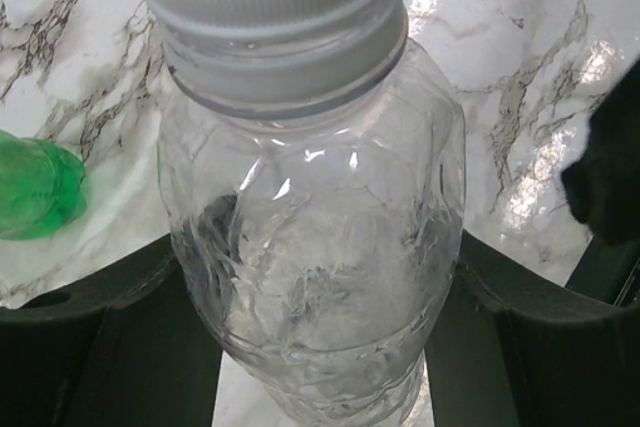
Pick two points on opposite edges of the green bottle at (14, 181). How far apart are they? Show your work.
Actual size: about 5.7 cm
Edges: (14, 137), (14, 239)
Apparent size = 239 - 137 = 102 px
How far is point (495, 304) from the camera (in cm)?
7.0
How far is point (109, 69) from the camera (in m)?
0.33
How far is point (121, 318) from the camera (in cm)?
7.0
